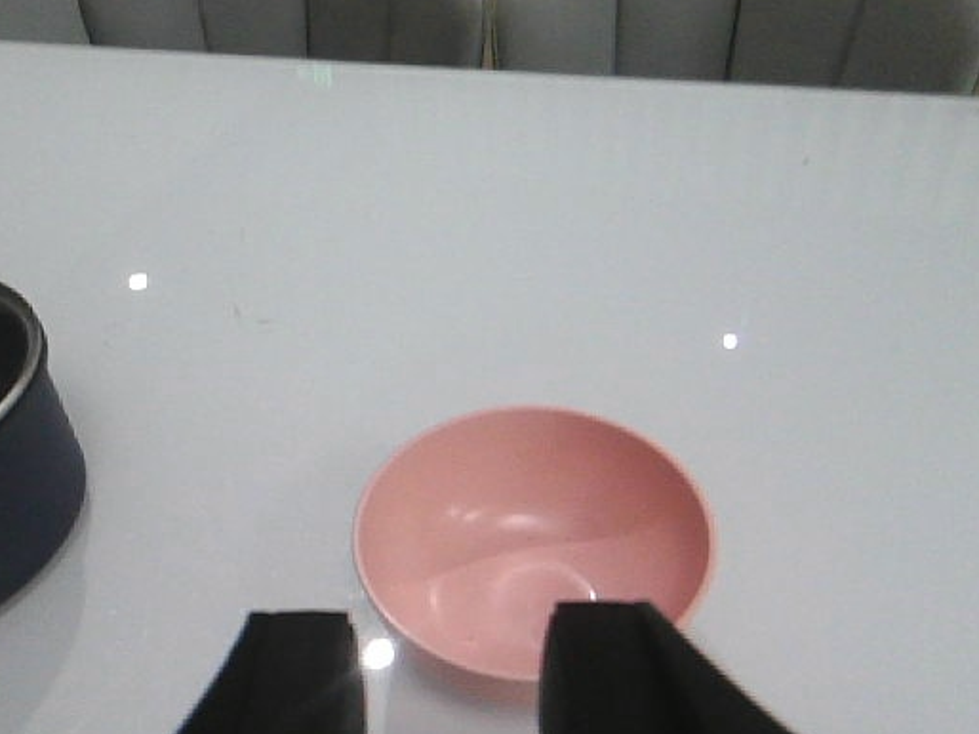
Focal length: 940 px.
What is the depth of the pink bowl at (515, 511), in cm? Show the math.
True size ≈ 13.2 cm
Edges: (372, 600), (682, 471)
Apparent size = √((682 − 372)² + (600 − 471)²) = 336 px
Distance = focal length × true size ÷ apparent size = 940 × 13.2 ÷ 336 = 36.9 cm
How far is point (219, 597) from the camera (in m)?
0.408
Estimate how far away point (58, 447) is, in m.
0.420
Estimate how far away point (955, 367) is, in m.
0.496
